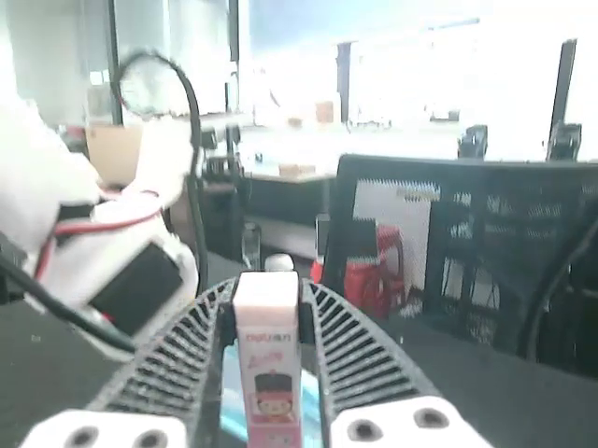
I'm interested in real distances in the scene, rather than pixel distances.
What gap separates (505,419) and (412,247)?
280 millimetres

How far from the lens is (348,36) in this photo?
6.304 ft

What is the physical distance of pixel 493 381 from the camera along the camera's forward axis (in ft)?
1.308

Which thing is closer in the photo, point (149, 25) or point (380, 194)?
point (380, 194)

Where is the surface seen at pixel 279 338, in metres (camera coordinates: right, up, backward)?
(-0.004, -0.033, -0.117)

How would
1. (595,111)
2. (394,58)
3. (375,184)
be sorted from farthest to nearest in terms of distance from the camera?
1. (394,58)
2. (595,111)
3. (375,184)

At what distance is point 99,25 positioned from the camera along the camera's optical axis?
242.9cm

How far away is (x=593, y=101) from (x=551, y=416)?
1.380 metres

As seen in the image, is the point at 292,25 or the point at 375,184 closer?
the point at 375,184

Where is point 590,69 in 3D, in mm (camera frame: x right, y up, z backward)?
(962, 489, -1365)

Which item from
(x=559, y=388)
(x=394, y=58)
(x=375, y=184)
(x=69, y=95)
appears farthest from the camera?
(x=69, y=95)

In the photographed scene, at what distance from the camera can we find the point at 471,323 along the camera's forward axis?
0.603 meters

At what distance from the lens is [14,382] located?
385mm

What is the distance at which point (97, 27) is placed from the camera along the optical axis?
243.0 cm

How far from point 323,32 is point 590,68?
1102 millimetres

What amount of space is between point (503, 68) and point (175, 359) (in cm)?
179.0

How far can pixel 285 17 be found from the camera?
2091 millimetres

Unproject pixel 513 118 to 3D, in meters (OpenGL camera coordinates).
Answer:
(0.820, 0.383, -1.586)

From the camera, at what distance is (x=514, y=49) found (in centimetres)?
154.1

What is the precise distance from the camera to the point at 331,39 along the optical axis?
1972 mm

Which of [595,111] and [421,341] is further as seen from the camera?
[595,111]

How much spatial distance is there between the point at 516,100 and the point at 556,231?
1.224m

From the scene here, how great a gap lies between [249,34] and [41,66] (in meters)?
1.268
